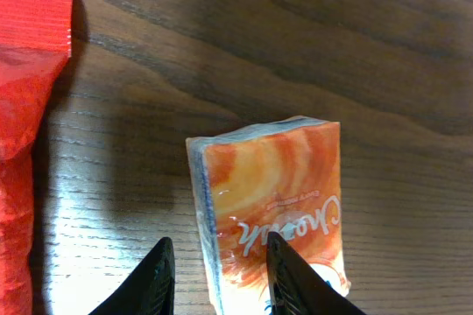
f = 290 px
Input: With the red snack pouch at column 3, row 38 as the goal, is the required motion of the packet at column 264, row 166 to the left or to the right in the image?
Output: left
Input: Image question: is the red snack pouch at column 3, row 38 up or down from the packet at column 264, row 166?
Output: up
